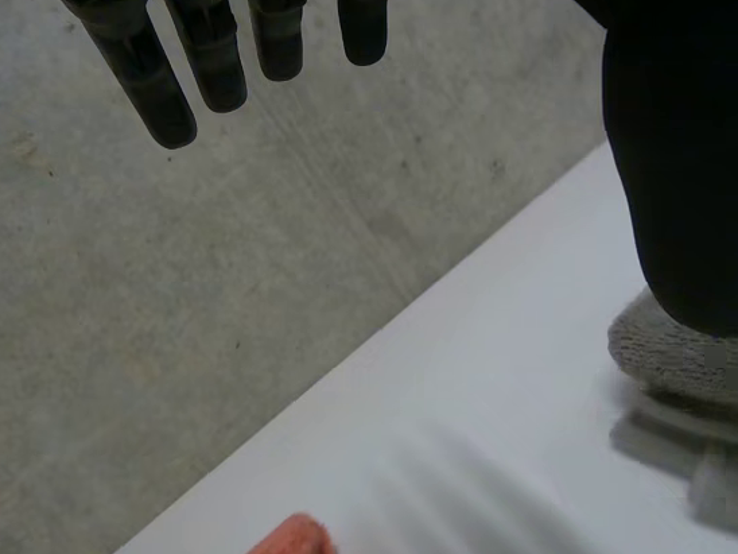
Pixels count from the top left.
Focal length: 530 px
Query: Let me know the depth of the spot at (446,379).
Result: 46.0 centimetres.
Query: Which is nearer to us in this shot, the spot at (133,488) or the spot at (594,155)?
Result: The spot at (133,488).
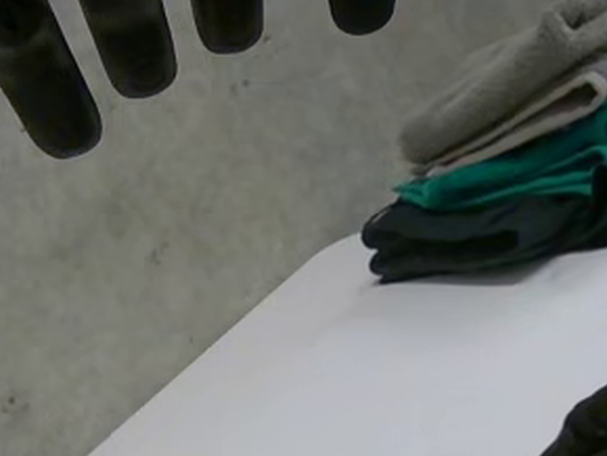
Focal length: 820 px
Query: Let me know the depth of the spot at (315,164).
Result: 102.1 centimetres.
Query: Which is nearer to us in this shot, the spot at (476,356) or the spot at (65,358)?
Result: The spot at (476,356).
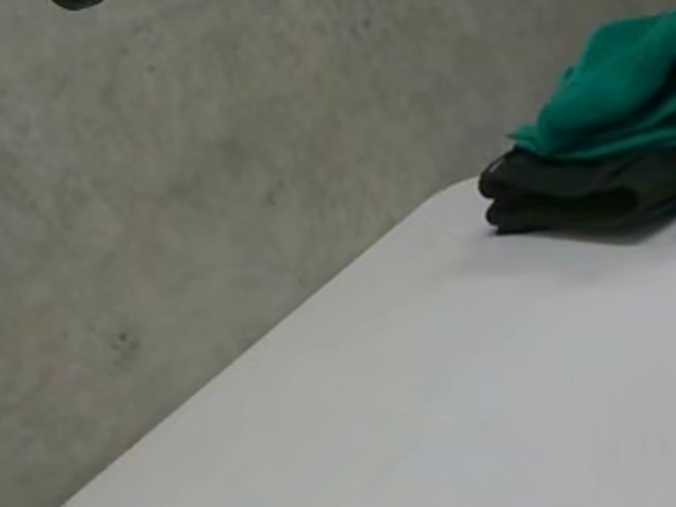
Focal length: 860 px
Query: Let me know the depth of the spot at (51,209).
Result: 69.1 centimetres.
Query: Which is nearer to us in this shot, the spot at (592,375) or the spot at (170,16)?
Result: The spot at (592,375).
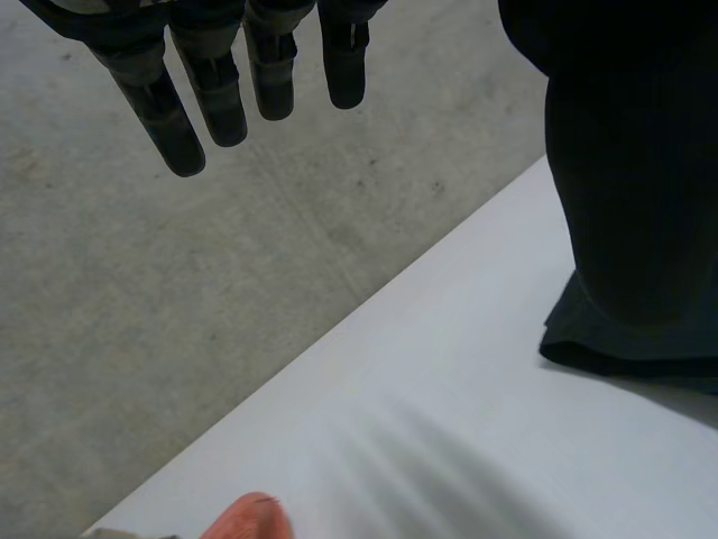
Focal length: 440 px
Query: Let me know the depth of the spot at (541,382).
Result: 30.2 centimetres.
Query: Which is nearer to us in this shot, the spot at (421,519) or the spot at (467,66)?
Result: The spot at (421,519).
